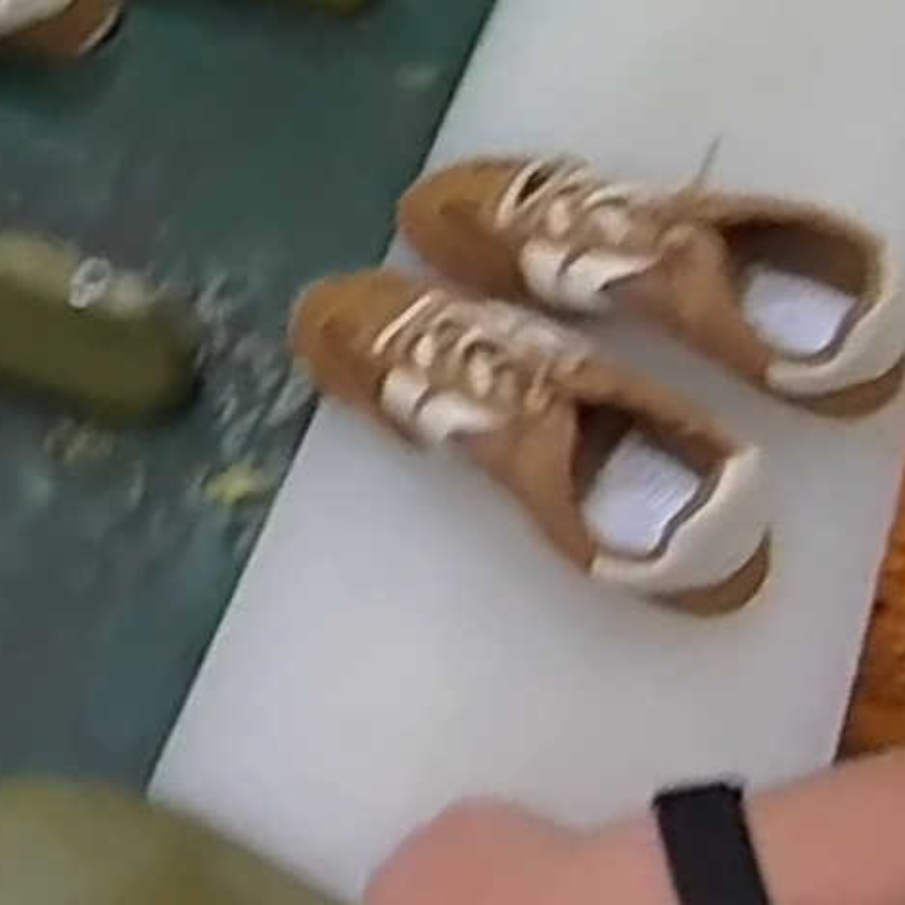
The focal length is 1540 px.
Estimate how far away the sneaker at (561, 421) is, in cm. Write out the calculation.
Opposite edges: (303, 290), (765, 579)
Actual size across the view ≈ 21.8 cm
Size in the image = sqrt((765 - 303)^2 + (579 - 290)^2) = 545 px
Distance = focal length * actual size / size in the image = 1540 * 21.8 / 545 = 61.6 cm
